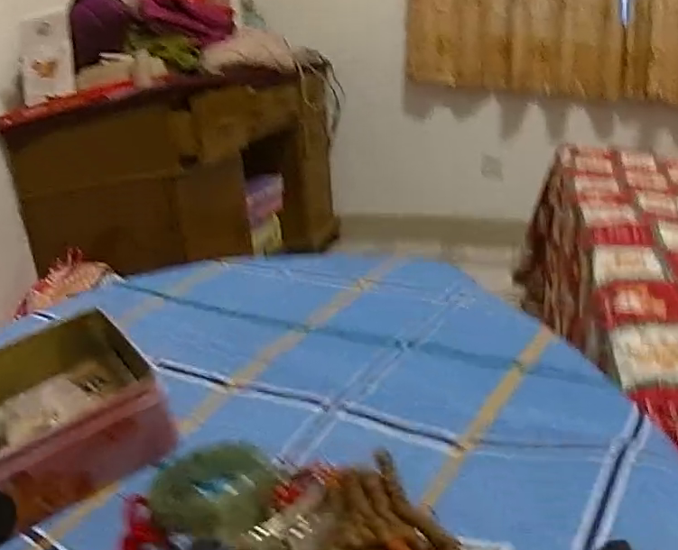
**At what distance from the camera does the surface at (313, 400) appear, in meters?**
About 0.32 meters

**At what distance from the camera does the surface at (104, 68) appear, in meters?**
About 1.35 meters

**At what distance from the camera does the surface at (113, 148) appear, in meters?**
About 1.28 meters

**At what distance from the camera does the surface at (348, 37) appear, in meters?**
About 2.15 meters

**At what distance from the camera does the surface at (420, 165) appear, in meters?**
About 2.30 meters

**At what distance from the camera does the surface at (173, 97) appear, in meters?**
About 1.21 meters

